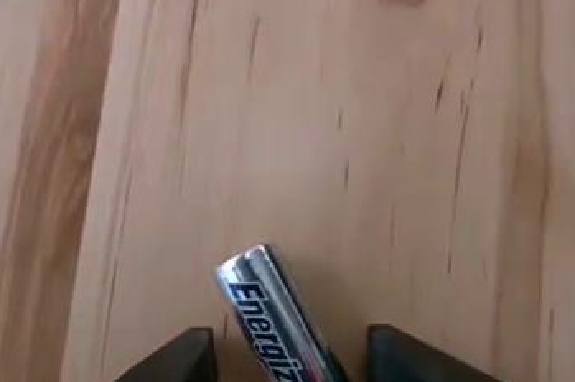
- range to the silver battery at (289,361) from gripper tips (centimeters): 1.5
